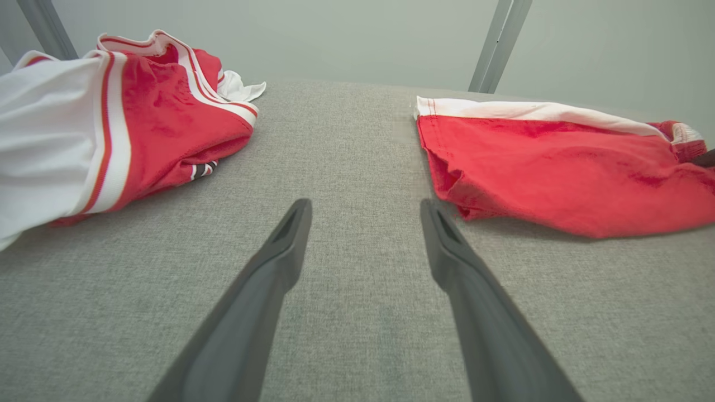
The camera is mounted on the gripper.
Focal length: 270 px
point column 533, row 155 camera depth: 21 centimetres
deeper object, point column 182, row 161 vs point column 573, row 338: point column 182, row 161
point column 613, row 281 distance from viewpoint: 17 centimetres
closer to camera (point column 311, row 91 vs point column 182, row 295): point column 182, row 295
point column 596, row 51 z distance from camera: 65 centimetres
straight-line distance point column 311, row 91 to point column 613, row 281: 33 centimetres
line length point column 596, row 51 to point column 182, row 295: 95 centimetres
